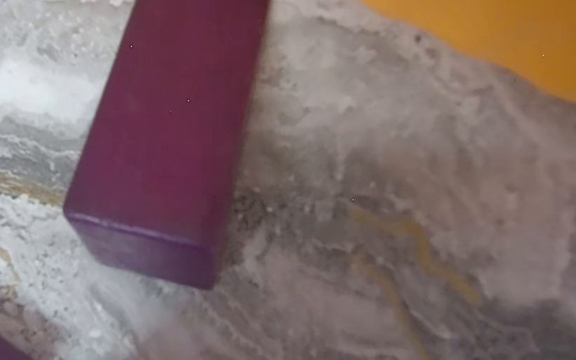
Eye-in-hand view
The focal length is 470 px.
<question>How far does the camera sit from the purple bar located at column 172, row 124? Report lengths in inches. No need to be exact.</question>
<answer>That's 4 in.</answer>
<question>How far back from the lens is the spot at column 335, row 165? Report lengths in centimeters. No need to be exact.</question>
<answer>That's 11 cm.</answer>
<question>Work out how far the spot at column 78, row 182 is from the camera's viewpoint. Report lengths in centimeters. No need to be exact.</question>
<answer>8 cm or so.</answer>
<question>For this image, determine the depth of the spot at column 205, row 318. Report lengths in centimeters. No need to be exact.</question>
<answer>About 10 cm from the camera.</answer>
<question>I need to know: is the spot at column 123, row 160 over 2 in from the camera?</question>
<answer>yes</answer>
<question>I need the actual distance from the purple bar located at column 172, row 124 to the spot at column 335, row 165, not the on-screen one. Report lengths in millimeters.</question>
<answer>Best guess: 37 mm.</answer>
